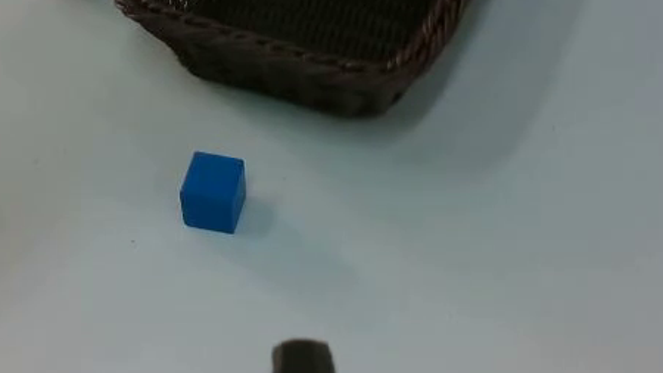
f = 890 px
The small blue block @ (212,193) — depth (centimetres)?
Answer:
About 46.3 centimeters from the camera.
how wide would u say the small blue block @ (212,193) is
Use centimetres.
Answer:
My estimate is 3.3 centimeters.
